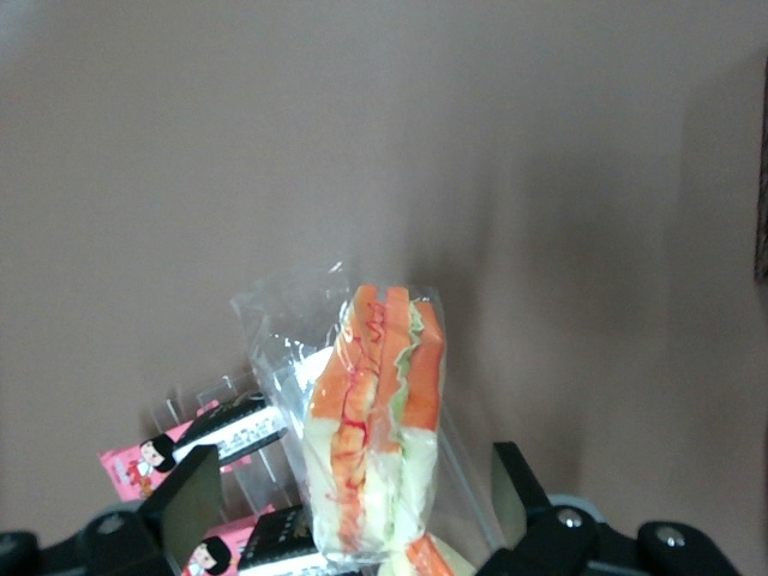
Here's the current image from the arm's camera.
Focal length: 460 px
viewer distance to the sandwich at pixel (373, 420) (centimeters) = 17
